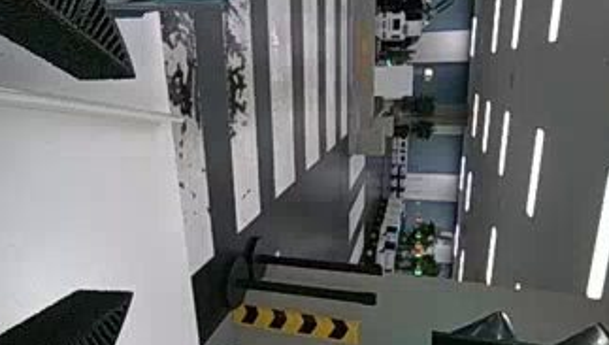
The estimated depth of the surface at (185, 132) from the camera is one hundred ninety-six centimetres.
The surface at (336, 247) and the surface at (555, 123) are three hundred twenty-four centimetres apart.
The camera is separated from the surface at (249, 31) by two hundred sixty-five centimetres.
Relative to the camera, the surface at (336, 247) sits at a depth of six hundred three centimetres.
